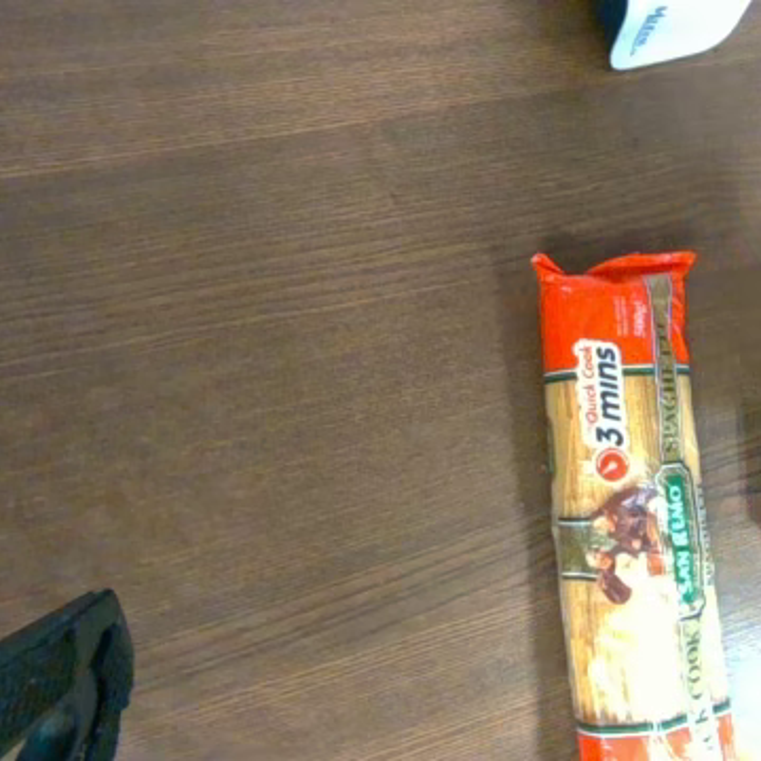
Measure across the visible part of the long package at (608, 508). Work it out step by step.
Real span ≈ 7.7 cm
Opposite edges: (555, 513), (700, 501)
Apparent span = √((700 − 555)² + (513 − 501)²) = 145 px
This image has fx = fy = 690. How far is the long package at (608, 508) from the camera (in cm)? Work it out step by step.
Depth = focal length × real span / apparent span = 690 × 7.7 / 145 = 36.6 cm
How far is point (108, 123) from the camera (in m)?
0.369
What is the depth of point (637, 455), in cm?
35.6
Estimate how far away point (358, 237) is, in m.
0.386
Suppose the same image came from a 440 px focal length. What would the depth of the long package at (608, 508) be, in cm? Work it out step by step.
Depth = focal length × real span / apparent span = 440 × 7.7 / 145 = 23.4 cm
